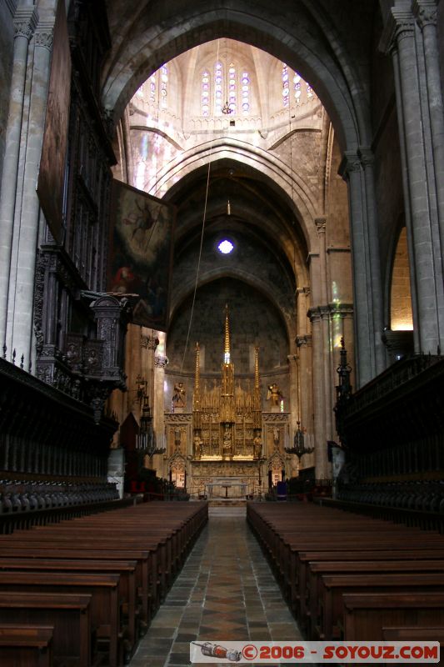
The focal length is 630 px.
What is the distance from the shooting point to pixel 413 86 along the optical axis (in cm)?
1180

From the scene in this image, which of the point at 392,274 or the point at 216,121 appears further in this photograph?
the point at 216,121

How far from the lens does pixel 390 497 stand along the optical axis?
33.3 feet

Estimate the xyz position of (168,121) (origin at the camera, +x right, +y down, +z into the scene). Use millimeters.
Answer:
(-2386, -9486, 28250)

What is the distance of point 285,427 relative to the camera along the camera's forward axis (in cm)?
3488

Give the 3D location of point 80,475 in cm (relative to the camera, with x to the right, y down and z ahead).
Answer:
(-303, 304, 1349)

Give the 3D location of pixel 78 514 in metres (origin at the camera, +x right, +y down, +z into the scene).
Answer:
(-2.36, 2.97, 10.41)

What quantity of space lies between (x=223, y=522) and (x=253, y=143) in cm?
1722

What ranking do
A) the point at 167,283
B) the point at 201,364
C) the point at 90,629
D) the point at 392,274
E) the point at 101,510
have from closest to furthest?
1. the point at 90,629
2. the point at 101,510
3. the point at 392,274
4. the point at 167,283
5. the point at 201,364

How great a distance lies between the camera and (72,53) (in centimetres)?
1410

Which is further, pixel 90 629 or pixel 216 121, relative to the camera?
pixel 216 121

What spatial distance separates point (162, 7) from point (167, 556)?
17.8 m

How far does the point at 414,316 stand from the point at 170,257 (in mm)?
9846

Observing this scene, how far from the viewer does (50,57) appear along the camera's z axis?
37.8ft

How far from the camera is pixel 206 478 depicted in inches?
1303

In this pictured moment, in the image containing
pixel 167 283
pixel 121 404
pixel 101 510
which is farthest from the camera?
pixel 121 404

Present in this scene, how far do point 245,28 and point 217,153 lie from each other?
880 cm

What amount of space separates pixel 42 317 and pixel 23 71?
4439mm

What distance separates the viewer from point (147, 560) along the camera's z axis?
14.5 ft

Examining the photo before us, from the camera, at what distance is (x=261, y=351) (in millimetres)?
39219

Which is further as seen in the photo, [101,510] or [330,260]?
[330,260]

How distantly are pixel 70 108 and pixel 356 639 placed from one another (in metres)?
14.0

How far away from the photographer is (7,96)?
11.1m
